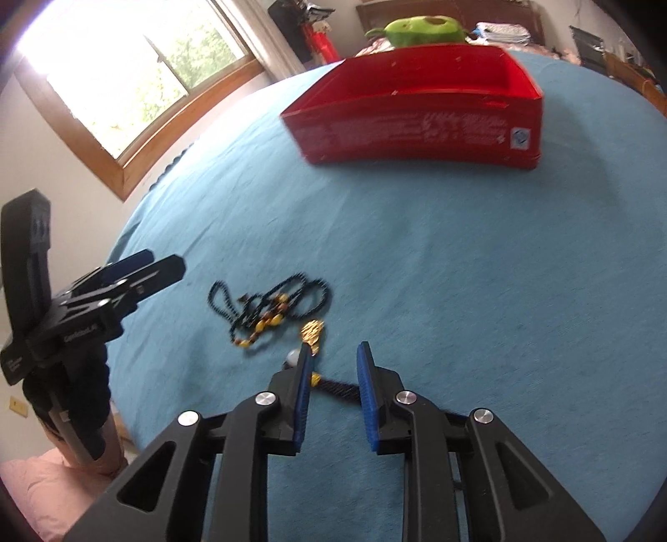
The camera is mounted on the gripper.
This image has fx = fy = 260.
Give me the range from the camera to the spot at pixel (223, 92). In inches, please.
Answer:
Estimated at 49.6 inches.
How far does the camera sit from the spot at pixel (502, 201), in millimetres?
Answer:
About 149 millimetres from the camera.
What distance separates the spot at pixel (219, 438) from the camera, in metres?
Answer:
Estimated at 0.063 metres.
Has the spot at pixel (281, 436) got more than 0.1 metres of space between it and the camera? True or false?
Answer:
False
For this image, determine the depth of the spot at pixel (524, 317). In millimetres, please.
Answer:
The spot at pixel (524, 317) sits about 113 millimetres away.
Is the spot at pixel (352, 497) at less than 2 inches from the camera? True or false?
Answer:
False
